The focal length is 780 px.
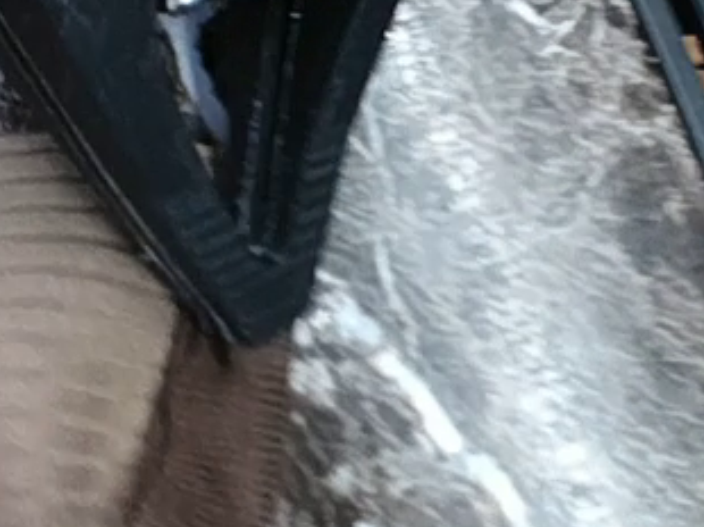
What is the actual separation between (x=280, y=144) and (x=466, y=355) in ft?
0.187

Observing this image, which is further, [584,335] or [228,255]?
[584,335]

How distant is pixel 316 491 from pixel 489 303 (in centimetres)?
5.0

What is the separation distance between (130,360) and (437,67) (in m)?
0.085

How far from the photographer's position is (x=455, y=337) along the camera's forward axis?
0.152 metres

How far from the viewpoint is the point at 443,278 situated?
0.153m

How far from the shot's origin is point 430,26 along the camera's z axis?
159 millimetres

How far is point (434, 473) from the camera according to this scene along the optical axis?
0.485 ft

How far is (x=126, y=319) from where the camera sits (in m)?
0.144

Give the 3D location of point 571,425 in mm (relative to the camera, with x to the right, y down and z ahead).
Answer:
(44, 34, 152)

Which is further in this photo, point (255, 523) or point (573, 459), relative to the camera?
point (573, 459)

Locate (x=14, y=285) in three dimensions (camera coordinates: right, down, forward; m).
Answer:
(-0.065, 0.005, 0.142)

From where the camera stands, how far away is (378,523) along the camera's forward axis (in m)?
0.145

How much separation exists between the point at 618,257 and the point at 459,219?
1.40 inches

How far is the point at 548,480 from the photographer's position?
0.493ft

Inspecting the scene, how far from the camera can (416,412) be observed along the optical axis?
0.489ft

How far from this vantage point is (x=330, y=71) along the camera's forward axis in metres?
0.115

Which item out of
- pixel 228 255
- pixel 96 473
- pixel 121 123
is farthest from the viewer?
pixel 96 473

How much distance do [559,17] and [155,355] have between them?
0.112 meters

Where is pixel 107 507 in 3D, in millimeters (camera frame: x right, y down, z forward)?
(-47, 46, 138)

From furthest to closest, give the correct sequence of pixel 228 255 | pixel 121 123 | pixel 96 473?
pixel 96 473
pixel 228 255
pixel 121 123

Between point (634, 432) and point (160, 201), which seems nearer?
point (160, 201)
